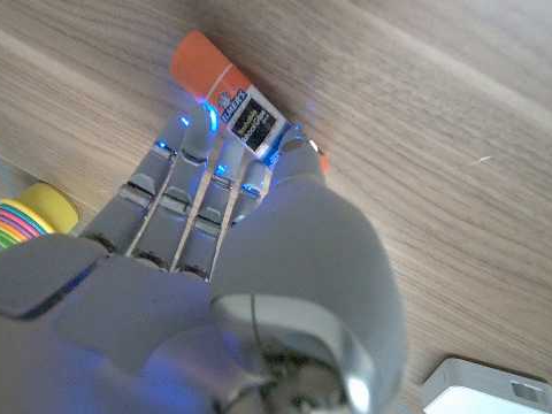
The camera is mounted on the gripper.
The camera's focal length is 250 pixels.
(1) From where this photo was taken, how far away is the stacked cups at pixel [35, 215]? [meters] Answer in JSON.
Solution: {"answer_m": 0.255}
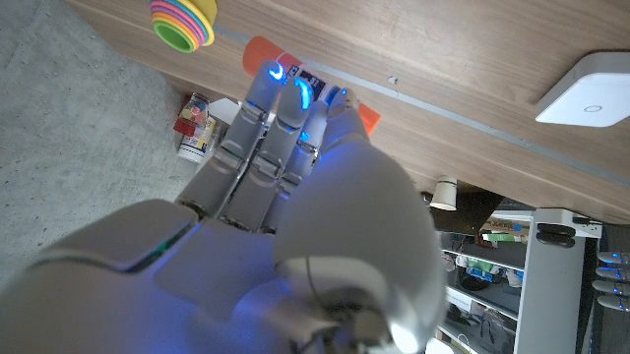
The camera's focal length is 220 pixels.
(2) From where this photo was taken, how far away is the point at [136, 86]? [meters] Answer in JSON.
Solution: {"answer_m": 0.675}
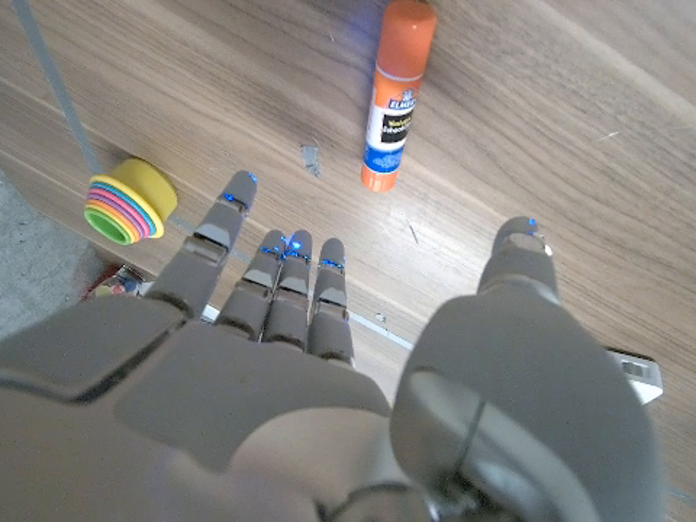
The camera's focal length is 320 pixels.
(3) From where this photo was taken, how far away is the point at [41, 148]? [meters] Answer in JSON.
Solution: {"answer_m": 0.429}
